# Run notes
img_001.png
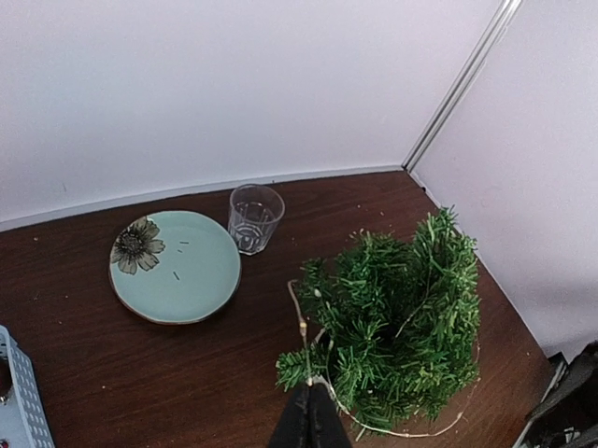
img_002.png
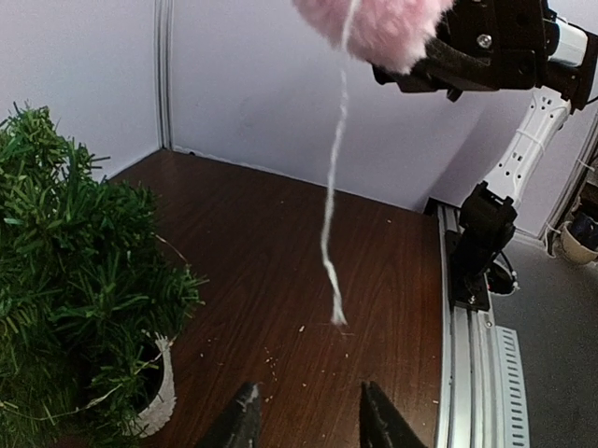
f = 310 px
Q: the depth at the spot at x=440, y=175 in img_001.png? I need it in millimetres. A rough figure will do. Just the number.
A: 846
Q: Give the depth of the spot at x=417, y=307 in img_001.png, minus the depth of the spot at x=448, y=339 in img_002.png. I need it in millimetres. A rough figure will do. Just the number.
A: -123
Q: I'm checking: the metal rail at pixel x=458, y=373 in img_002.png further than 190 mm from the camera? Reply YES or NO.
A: YES
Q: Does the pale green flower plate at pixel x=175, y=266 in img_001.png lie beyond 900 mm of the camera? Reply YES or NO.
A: NO
